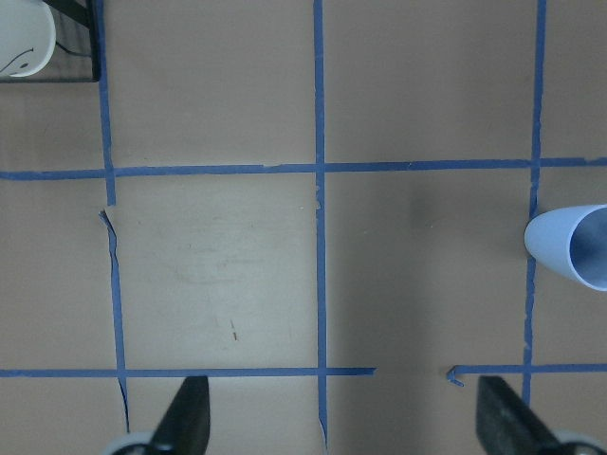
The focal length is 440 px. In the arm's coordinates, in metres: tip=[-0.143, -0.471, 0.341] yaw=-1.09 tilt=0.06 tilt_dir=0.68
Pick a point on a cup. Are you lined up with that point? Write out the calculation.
Cup: at (565, 239)
Where the gripper would land: (322, 261)
Offset right in the image ≈ 0.217 m
Offset up in the image ≈ 0.031 m
Image right, in the arm's axes = (cos(yaw), sin(yaw)) = (cos(-1.09), sin(-1.09)) = (0.462, -0.887)
Image up, in the arm's axes = (-sin(yaw), cos(yaw)) = (0.887, 0.462)
Move = offset right · image right + offset up · image up = 0.217 · (0.462, -0.887) + 0.031 · (0.887, 0.462) = (0.128, -0.178) m
Goal = tip + move = (-0.143, -0.471) + (0.128, -0.178) = (-0.015, -0.649) m
Length of the move = √(0.128² + (-0.178)²) = 0.219 m
Lined up (within 0.02 m)? 0.219 ≥ 0.02, so no
